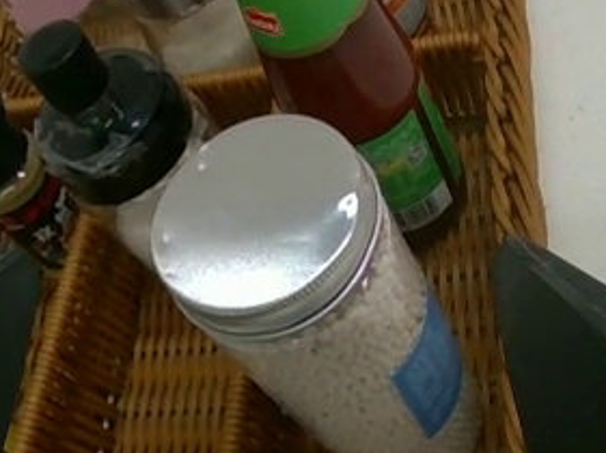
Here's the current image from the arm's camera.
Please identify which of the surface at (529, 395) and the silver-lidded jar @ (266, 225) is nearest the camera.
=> surface at (529, 395)
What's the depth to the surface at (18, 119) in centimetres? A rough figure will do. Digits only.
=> 42
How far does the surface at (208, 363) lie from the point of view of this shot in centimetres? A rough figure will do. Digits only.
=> 37
